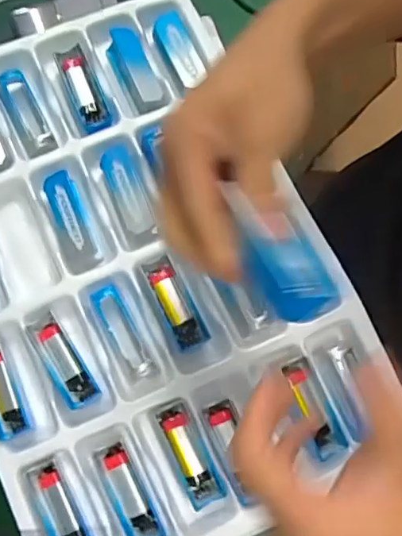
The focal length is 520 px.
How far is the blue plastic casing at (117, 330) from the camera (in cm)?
41.6
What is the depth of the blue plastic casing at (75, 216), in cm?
44.5
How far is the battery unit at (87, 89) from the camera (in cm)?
46.9
